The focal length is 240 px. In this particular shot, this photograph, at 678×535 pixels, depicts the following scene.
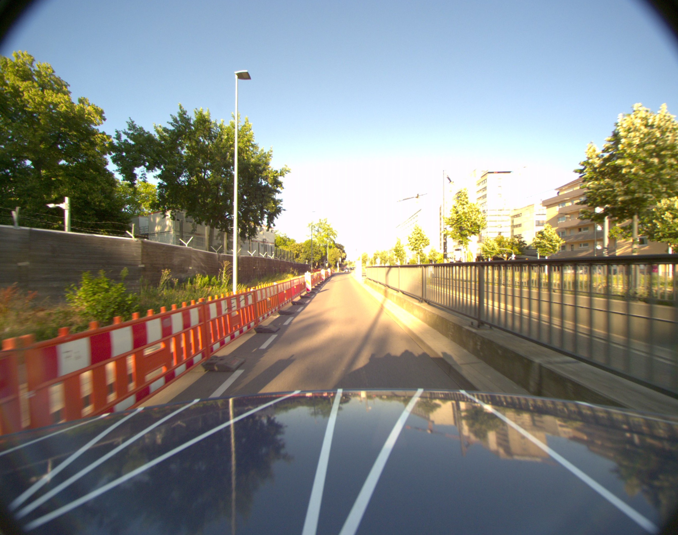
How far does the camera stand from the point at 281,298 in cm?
880

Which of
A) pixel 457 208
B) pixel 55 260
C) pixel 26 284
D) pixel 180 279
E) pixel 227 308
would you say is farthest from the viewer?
pixel 457 208

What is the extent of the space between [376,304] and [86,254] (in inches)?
361

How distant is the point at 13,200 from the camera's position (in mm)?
23999

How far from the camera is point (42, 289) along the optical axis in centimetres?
584

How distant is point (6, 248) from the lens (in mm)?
5332

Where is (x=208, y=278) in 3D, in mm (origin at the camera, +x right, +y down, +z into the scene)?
(-5803, 376, 10496)

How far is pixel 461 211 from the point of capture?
646 inches

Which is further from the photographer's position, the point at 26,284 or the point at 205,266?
the point at 205,266

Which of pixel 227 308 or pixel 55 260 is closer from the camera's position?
pixel 227 308

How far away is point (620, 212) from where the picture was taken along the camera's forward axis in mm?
7030

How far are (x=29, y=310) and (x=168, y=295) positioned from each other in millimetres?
2939

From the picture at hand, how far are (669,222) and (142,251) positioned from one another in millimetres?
29737

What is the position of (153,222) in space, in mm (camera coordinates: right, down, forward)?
(-24041, -6068, 30664)

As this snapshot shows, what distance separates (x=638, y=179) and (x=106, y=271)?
15.2 m

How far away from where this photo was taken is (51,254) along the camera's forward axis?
5.96 meters

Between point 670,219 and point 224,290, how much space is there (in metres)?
28.4

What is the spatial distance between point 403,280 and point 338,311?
272 cm

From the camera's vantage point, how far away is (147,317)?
6.26 meters

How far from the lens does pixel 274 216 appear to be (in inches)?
1154

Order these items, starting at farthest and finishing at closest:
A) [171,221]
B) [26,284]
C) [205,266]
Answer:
[171,221] > [205,266] > [26,284]

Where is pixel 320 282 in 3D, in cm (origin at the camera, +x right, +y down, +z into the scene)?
(-199, 124, 2320)

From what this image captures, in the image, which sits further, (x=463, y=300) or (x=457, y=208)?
(x=457, y=208)
